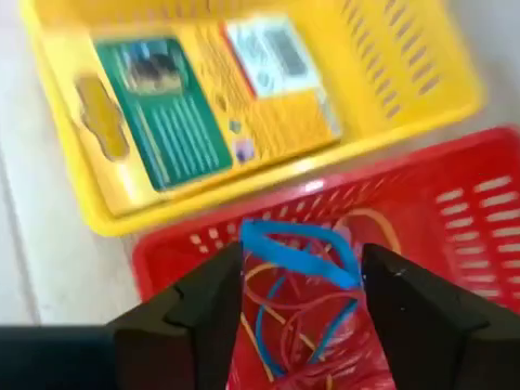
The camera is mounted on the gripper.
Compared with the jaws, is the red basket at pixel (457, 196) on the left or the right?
right
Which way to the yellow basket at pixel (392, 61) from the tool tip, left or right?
right
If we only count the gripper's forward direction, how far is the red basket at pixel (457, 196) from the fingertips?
approx. 61 mm
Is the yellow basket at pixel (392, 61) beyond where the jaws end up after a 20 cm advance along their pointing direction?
no
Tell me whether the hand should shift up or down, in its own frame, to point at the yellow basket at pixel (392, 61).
up
